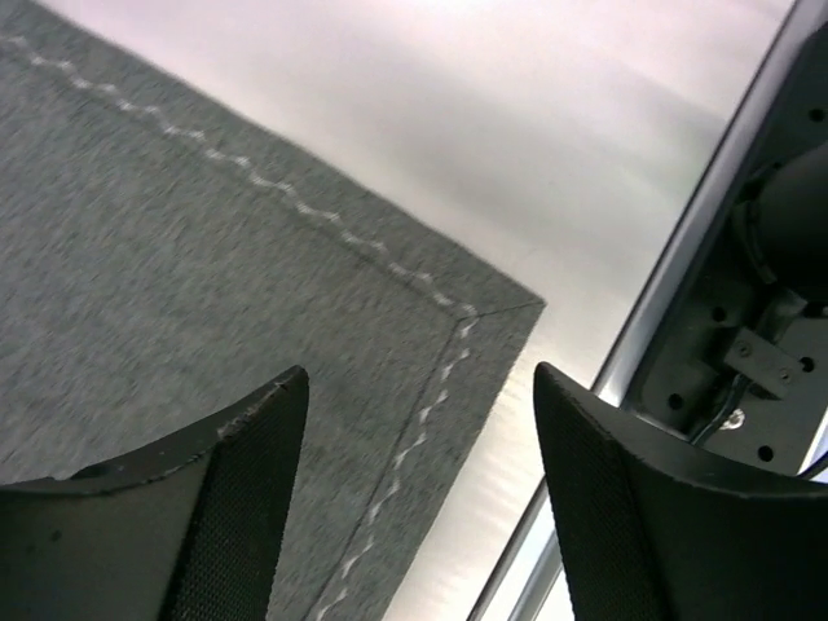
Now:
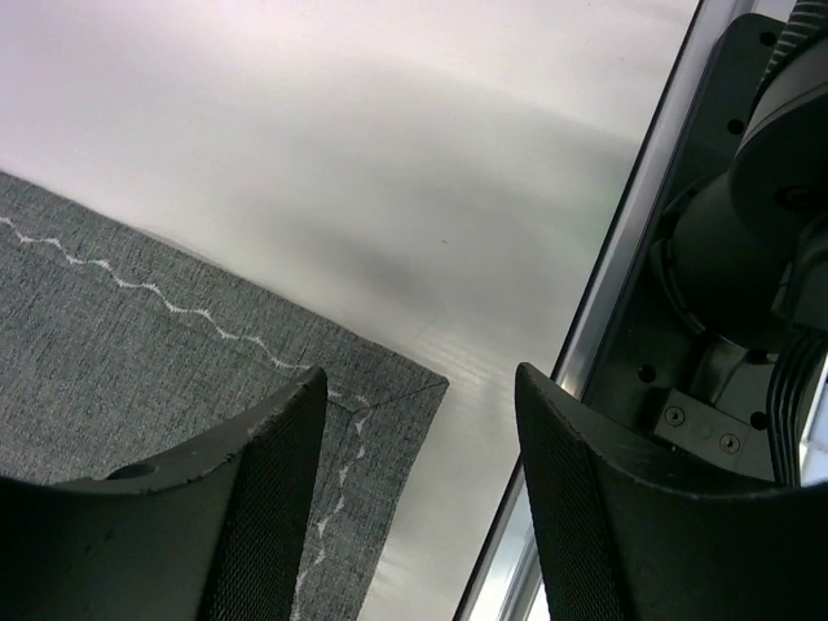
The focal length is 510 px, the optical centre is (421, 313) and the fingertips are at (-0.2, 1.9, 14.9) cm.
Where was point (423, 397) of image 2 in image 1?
[525, 312]
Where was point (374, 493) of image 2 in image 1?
[476, 388]
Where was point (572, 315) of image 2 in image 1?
[655, 259]
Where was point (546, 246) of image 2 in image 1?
[640, 197]
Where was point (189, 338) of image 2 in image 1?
[317, 237]
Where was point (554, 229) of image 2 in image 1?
[648, 184]
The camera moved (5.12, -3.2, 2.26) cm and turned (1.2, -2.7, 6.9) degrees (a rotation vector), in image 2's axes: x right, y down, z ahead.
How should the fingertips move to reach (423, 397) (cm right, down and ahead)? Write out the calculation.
In image 1: (525, 312)
Lens distortion: small
Corrected for the turn = (525, 312) rotated by (-1.2, 2.7, -6.9) degrees = (550, 309)
Disparity in x = 550 - 423 = 127 px
Pixels from centre = 550 - 421 = 129 px
Depth = (focal length * move right - pixels from centre * move ahead) / disparity = (510 * 5.12 - 129 * 2.26) / 127 = (2611.2 - 291.54) / 127 = 2319.66 / 127 = 18.3 cm
Right of the camera = (x - centre x) * depth / focal length = (423 - 421) * 18.3 / 510 = 0.1 cm
Down from the camera = (y - centre y) * depth / focal length = (397 - 313) * 18.3 / 510 = 3.0 cm
Offset = (right, down, depth) - fingertips = (0.1, 3.0, 18.3) - (-0.2, 1.9, 14.9) = (0.3, 1.1, 3.4) cm
Would the fingertips close on that exact spot? no
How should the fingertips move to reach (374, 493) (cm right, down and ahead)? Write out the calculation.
In image 1: (476, 388)
Lens distortion: small
Corrected for the turn = (476, 388) rotated by (-1.2, 2.7, -6.9) degrees = (510, 391)
Disparity in x = 510 - 374 = 136 px
Pixels from centre = 510 - 421 = 89 px
Depth = (focal length * move right - pixels from centre * move ahead) / disparity = (510 * 5.12 - 89 * 2.26) / 136 = (2611.2 - 201.14) / 136 = 2410.06 / 136 = 17.7 cm
Right of the camera = (x - centre x) * depth / focal length = (374 - 421) * 17.7 / 510 = -1.6 cm
Down from the camera = (y - centre y) * depth / focal length = (493 - 313) * 17.7 / 510 = 6.2 cm
Offset = (right, down, depth) - fingertips = (-1.6, 6.2, 17.7) - (-0.2, 1.9, 14.9) = (-1.4, 4.3, 2.8) cm
Would the fingertips close on that exact spot? no
